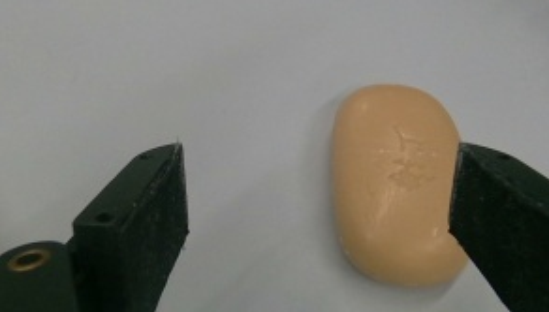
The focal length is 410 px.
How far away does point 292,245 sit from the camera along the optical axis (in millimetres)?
169

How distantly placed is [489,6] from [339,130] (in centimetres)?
15.1

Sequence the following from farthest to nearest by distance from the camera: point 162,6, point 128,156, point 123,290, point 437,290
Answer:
point 162,6 > point 128,156 > point 437,290 > point 123,290

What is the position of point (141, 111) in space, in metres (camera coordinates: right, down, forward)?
(-0.065, -0.022, 0.200)

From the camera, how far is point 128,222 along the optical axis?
0.07m

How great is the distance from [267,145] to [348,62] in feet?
0.23

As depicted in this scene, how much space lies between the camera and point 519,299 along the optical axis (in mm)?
76

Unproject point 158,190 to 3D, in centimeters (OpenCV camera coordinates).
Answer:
(-2.3, 0.7, 8.1)

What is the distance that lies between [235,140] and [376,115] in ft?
0.21

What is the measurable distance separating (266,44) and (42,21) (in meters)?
0.13

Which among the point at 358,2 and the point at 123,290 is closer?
the point at 123,290

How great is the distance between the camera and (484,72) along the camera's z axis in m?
0.22

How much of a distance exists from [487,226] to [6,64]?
233 mm

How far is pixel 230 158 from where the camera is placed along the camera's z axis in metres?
0.19

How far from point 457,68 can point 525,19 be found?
0.07 m

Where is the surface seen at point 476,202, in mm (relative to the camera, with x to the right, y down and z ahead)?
(44, 10, 88)

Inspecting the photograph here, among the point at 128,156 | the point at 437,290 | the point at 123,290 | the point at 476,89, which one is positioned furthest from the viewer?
the point at 476,89

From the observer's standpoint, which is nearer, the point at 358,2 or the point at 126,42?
the point at 126,42

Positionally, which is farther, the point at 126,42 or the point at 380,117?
the point at 126,42

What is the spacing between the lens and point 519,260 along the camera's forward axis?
76 mm

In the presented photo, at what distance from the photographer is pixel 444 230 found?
15.0cm

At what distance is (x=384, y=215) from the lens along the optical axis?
0.15 metres

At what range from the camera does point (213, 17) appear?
0.771 feet
